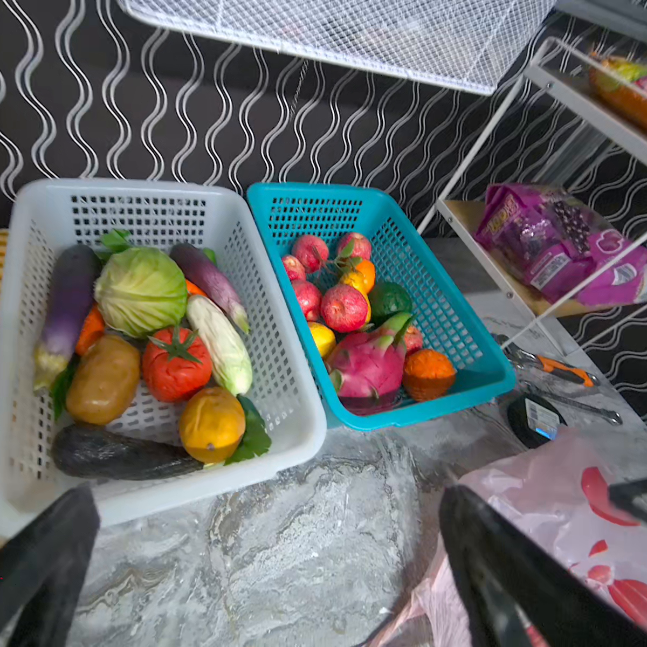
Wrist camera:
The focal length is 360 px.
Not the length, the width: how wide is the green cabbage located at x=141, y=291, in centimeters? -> 9.6 centimeters.
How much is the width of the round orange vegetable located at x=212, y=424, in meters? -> 0.060 meters.
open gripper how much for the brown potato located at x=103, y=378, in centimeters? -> 5.8 centimeters.
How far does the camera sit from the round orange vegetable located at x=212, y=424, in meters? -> 0.330 meters.
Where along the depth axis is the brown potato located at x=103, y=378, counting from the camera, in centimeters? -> 34.6 centimeters.
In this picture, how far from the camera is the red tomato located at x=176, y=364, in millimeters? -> 365 millimeters.
